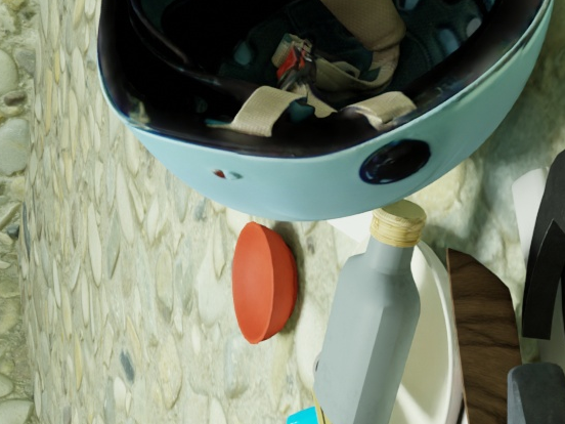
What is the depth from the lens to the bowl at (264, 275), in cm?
93.7
